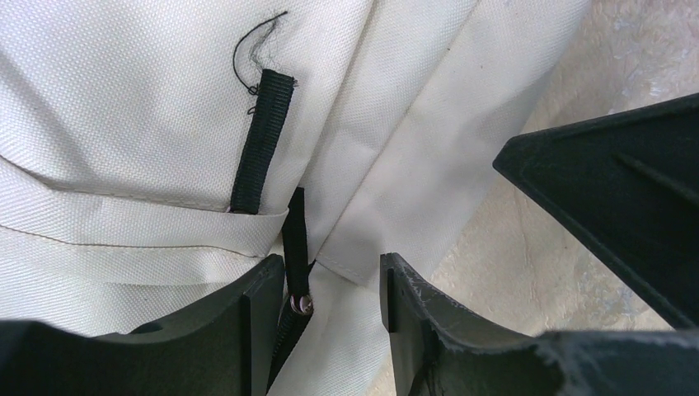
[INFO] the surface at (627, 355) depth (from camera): 3.2 centimeters.
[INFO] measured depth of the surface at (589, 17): 18.4 centimeters.
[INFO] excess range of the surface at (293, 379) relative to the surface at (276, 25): 4.3 centimeters.
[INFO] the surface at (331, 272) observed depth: 16.1 centimeters.
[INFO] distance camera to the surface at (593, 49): 18.5 centimeters.
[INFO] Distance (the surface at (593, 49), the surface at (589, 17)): 1.6 centimeters.
